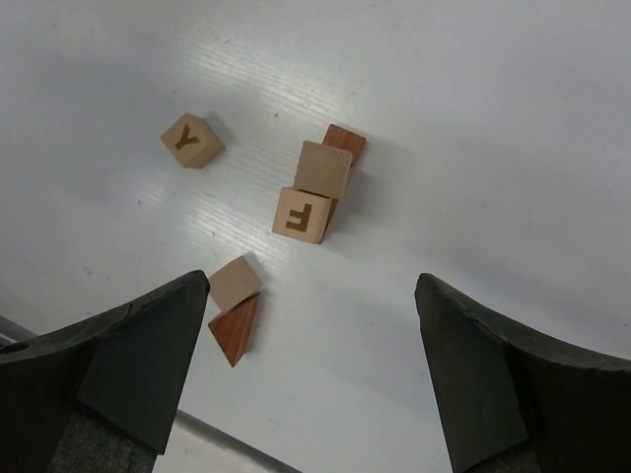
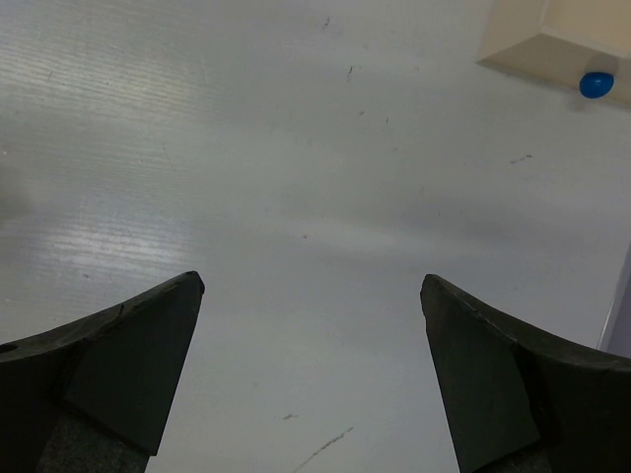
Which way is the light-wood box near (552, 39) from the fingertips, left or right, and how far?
13.4 centimetres right
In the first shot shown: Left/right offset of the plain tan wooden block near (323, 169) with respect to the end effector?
0.4 centimetres right
